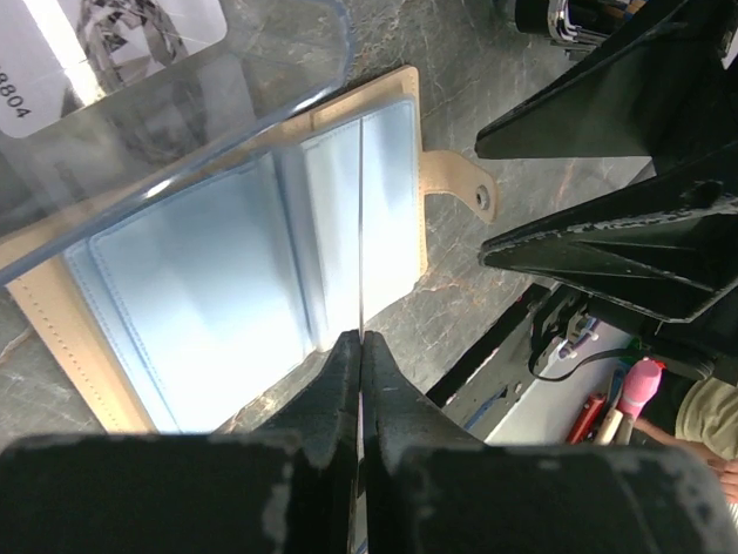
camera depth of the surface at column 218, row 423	7.8 inches
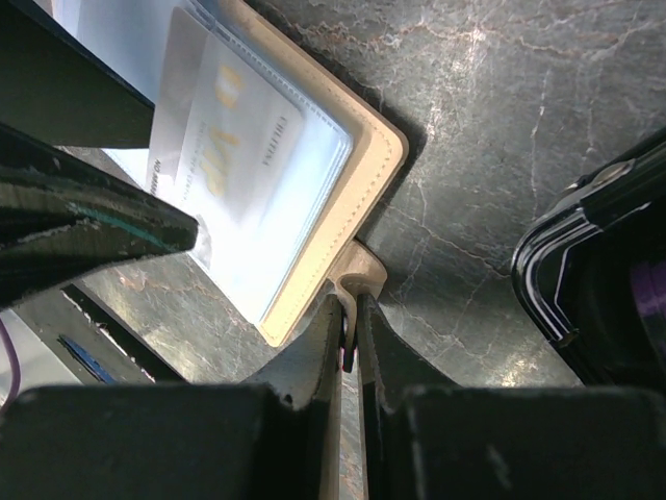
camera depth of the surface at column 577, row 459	1.2 inches
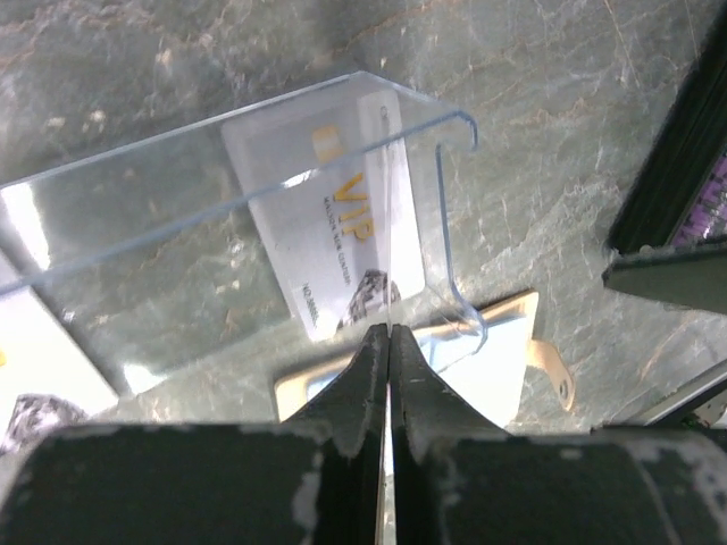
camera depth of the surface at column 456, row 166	8.5 inches
